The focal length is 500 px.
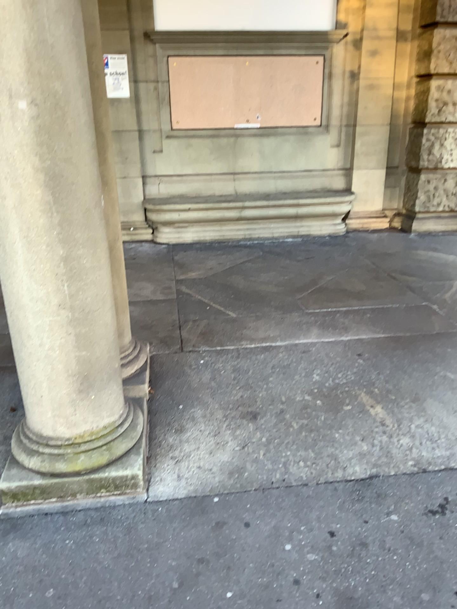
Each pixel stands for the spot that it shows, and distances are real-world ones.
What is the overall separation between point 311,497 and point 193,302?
7.23 feet

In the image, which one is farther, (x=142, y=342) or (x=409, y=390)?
(x=142, y=342)

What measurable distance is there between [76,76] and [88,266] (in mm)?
655

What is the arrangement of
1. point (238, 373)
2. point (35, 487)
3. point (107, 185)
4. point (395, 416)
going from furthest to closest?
point (238, 373) → point (395, 416) → point (35, 487) → point (107, 185)

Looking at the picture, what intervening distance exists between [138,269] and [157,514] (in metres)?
3.11

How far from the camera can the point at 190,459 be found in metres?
2.28

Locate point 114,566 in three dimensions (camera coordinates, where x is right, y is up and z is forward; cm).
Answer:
(-40, -95, 177)

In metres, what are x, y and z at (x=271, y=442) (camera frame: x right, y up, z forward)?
(0.21, -0.69, 2.38)

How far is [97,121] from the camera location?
1.78 m

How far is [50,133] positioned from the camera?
5.44 feet

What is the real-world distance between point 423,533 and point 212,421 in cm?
108

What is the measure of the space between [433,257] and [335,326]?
1.99m

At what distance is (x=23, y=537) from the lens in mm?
1896

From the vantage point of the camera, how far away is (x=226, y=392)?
2775 millimetres

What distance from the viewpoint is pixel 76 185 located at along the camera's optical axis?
5.78 feet

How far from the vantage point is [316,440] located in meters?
2.38

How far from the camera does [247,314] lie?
378 centimetres

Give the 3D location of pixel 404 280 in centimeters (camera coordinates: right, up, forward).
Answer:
(153, 15, 435)

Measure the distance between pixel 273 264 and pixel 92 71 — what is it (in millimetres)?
3354

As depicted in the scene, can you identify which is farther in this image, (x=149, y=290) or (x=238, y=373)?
(x=149, y=290)

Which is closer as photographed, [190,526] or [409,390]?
[190,526]

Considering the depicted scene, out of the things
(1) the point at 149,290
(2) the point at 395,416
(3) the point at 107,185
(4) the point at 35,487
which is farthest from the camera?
(1) the point at 149,290

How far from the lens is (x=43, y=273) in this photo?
5.94 feet
